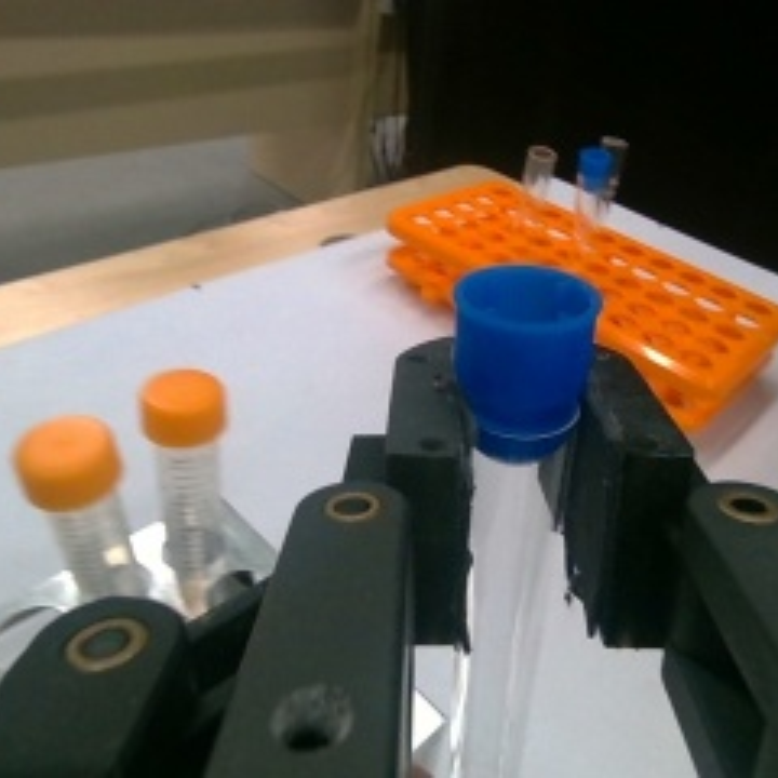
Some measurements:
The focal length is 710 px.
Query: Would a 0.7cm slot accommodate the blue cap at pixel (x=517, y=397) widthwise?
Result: No
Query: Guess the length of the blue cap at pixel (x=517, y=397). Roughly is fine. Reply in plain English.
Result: The overall length of the blue cap at pixel (x=517, y=397) works out to 3cm.
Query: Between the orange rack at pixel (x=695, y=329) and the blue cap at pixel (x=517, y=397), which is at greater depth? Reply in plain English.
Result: As for the orange rack at pixel (x=695, y=329) and the blue cap at pixel (x=517, y=397), the farther away is the orange rack.
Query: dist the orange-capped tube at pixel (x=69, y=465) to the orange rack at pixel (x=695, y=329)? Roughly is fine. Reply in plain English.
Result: In the real scene, the orange-capped tube at pixel (x=69, y=465) and the orange rack at pixel (x=695, y=329) are separated by 34cm, point to point.
